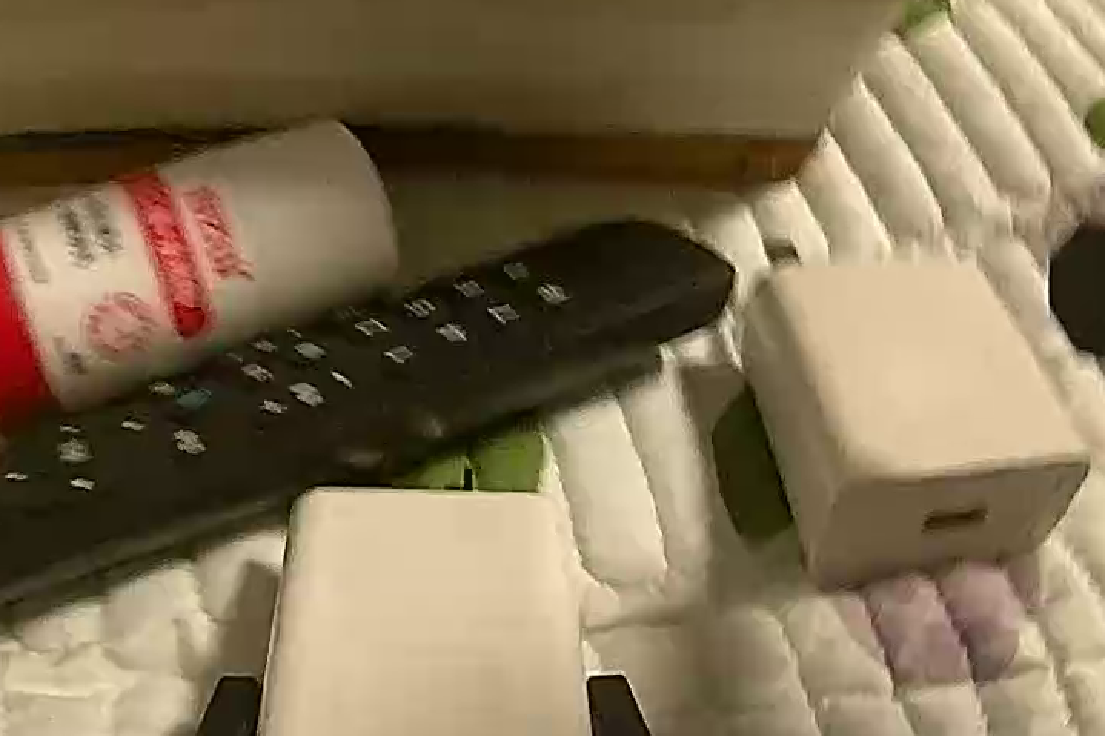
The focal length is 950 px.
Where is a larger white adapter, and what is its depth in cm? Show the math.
Position in the image: (423, 726)
Edges: (263, 693), (585, 703)
Size in the image = sqrt((585 - 263)^2 + (703 - 693)^2) = 322 px
Real size ≈ 3.7 cm
Distance from the camera = focal length * real size / size in the image = 950 * 3.7 / 322 = 10.9 cm
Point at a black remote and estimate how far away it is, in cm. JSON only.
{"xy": [363, 392], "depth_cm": 14.5}
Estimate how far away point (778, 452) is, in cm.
15.4
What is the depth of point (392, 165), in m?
0.18
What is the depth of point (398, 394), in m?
0.14
